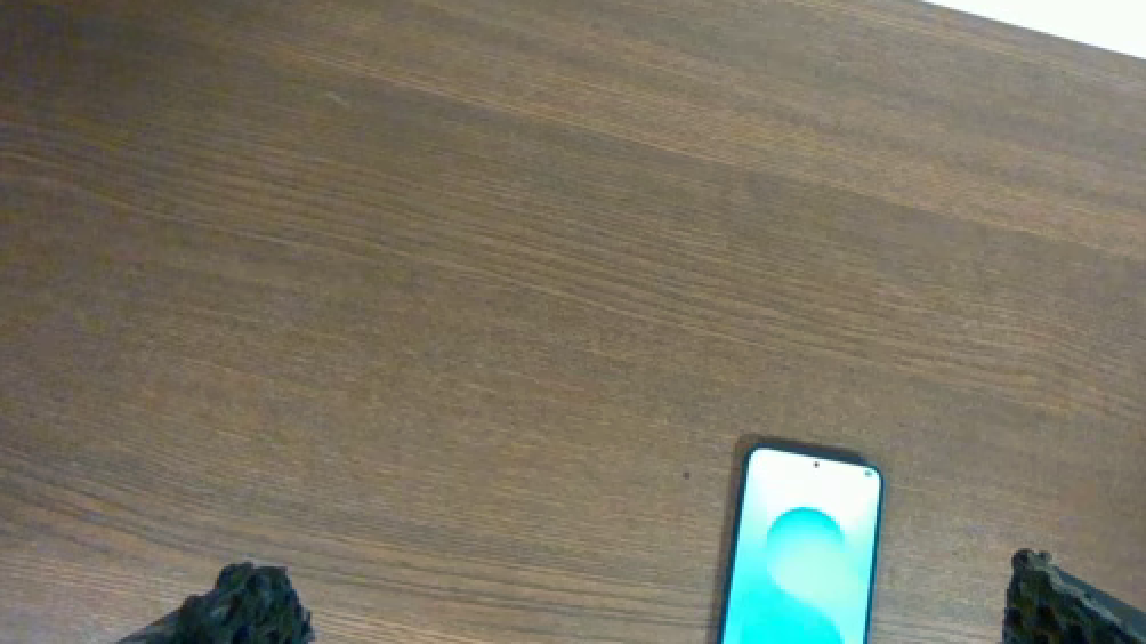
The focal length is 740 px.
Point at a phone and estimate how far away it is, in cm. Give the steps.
Location: (806, 528)
Edge pixels: (727, 596), (868, 611)
Size in the image = sqrt((868 - 727)^2 + (611 - 596)^2) = 142 px
True size: about 7.4 cm
Depth = focal length * true size / size in the image = 740 * 7.4 / 142 = 38.6 cm
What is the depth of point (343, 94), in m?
0.419
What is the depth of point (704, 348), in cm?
41.1
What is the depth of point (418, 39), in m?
0.432
